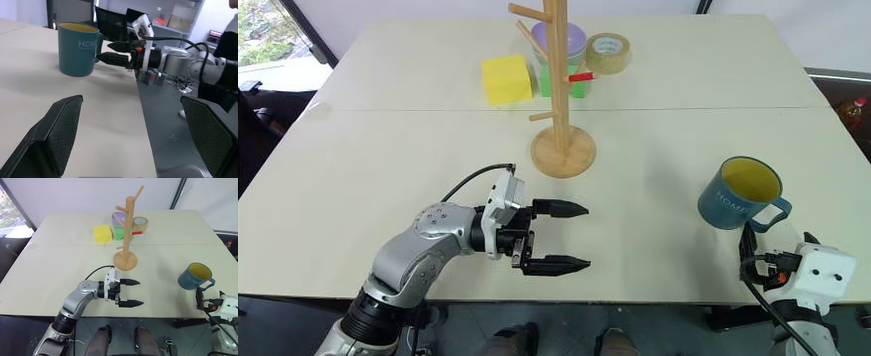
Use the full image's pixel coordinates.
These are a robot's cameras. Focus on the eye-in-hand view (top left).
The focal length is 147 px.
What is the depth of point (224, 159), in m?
0.06
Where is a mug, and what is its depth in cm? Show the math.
Position in the image: (76, 48)
Opposite edges: (58, 49), (96, 49)
Span in pixels = 96 − 58 = 38 px
Real span ≈ 7.7 cm
Depth = focal length × real span ÷ span in pixels = 147 × 7.7 ÷ 38 = 29.8 cm
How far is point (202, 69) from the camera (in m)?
0.29
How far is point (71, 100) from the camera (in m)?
0.08
